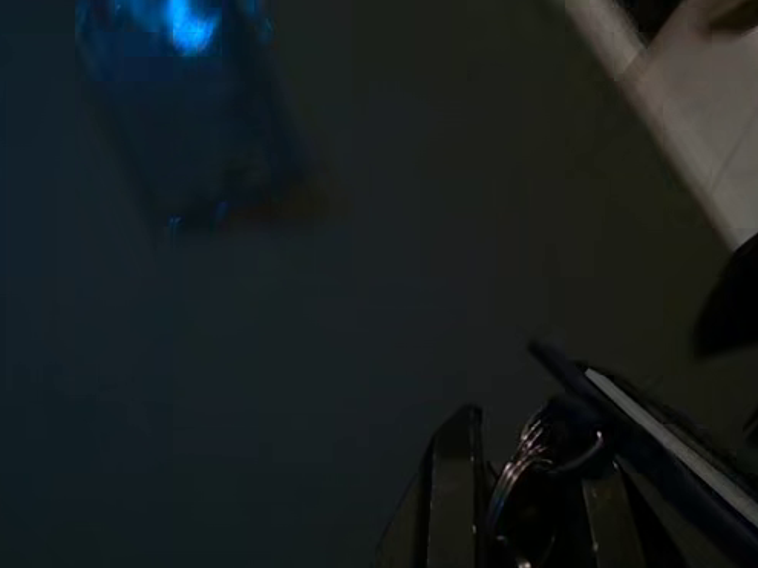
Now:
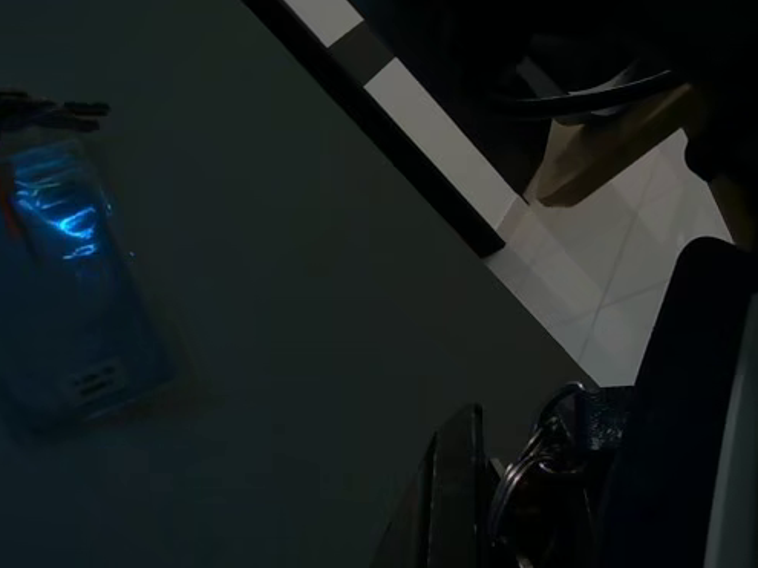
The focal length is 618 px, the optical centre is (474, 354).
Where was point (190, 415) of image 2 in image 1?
[330, 214]
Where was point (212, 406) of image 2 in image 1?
[351, 207]
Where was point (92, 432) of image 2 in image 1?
[235, 220]
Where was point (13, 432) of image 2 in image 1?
[161, 211]
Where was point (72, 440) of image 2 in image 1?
[217, 226]
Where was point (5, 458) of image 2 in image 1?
[155, 237]
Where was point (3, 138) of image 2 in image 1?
out of view
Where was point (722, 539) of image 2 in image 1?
on the gripper
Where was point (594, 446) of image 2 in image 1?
on the gripper
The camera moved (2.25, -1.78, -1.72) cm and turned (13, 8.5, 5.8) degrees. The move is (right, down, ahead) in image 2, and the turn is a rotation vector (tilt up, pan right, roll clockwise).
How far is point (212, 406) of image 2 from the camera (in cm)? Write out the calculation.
In image 1: (351, 207)
Lens distortion: small
Without the rotation = (351, 207) rotated by (-13, -8.5, -5.8) degrees = (249, 365)
Parallax in y = 365 - 406 = -41 px
Pixels from centre = 365 - 354 = 11 px
Depth = (focal length * move down - pixels from centre * move ahead) / parallax = (618 * (-1.78) - 11 * (-1.72)) / (-41) = (-1100.04 - (-18.92)) / (-41) = -1081.12 / (-41) = 26.4 cm
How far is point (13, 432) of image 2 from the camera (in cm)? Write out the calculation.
In image 1: (161, 211)
Lens distortion: too large to triangulate
Estimated depth ~ 21.5 cm
